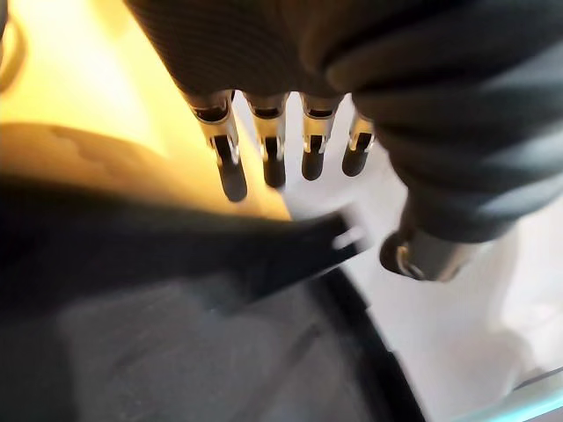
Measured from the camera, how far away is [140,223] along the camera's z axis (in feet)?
0.419

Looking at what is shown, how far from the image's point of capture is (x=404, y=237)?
90 mm

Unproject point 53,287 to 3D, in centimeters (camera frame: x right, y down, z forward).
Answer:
(-11.2, 3.3, 12.5)

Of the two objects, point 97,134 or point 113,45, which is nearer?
point 97,134

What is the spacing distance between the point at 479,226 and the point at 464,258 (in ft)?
0.051

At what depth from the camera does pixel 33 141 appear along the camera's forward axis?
104 mm

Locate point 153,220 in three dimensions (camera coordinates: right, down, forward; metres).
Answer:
(-0.067, 0.001, 0.131)

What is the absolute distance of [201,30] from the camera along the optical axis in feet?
0.202

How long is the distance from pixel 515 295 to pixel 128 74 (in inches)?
27.52

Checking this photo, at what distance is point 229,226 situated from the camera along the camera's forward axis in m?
0.167

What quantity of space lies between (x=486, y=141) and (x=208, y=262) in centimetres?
13.0

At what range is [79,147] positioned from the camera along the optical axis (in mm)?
115

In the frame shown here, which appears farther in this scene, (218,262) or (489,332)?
(489,332)

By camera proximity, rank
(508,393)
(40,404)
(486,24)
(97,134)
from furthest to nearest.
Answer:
(508,393) > (97,134) > (40,404) > (486,24)

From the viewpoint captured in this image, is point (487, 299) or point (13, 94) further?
point (487, 299)

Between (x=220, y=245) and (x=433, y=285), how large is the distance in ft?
1.755

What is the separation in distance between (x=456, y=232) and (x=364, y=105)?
0.043 meters

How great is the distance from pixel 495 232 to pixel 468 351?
626 mm

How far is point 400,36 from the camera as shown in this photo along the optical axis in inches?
1.72

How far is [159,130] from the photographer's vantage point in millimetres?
153

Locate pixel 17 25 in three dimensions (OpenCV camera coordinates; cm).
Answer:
(-11.2, -7.9, 10.4)

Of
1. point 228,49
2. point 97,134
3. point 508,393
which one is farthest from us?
point 508,393

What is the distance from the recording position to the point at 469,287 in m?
0.536
